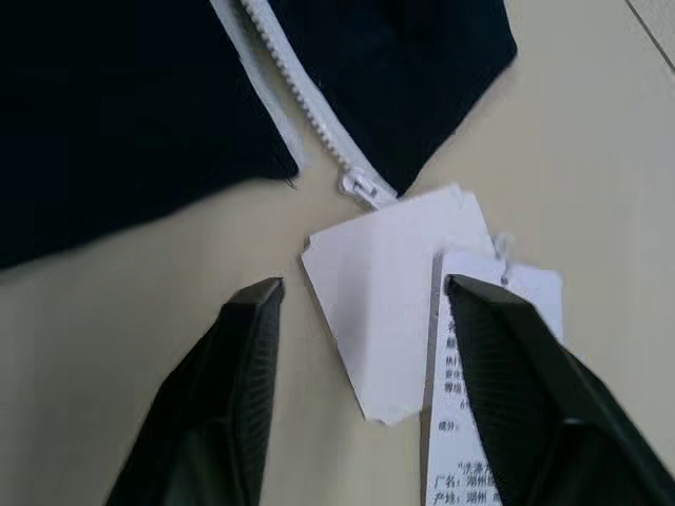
How far back from the lens is the white paper tag at pixel 401,307? Use m. Answer in a sentence.
From where the picture was taken, the white paper tag at pixel 401,307 is about 0.144 m away.
what is distance between the white paper tag at pixel 401,307 and pixel 269,402
Use m. Answer in a sentence.
The white paper tag at pixel 401,307 and pixel 269,402 sit about 0.076 m from each other.
what is distance of pixel 341,364 to the camera
Use m. Tell me briefly.
The range from the camera to pixel 341,364 is 0.137 m.
Checking: how far is pixel 54,380 from my camera right now? Use m. Tell me briefly.
The camera is separated from pixel 54,380 by 0.112 m.
How far away does pixel 305,201 sit from the point where this was shot? Use m. Tell me briefly.
The camera sees pixel 305,201 at a depth of 0.150 m.
What's the difference between how far pixel 486,176 is and how far pixel 269,402 is from the camera? Use m. Tell me briefly.
The extra depth of pixel 486,176 over pixel 269,402 is 0.095 m.
Distance of pixel 501,57 from the lens? Use m. Tell me briefly.
Pixel 501,57 is at a depth of 0.176 m.
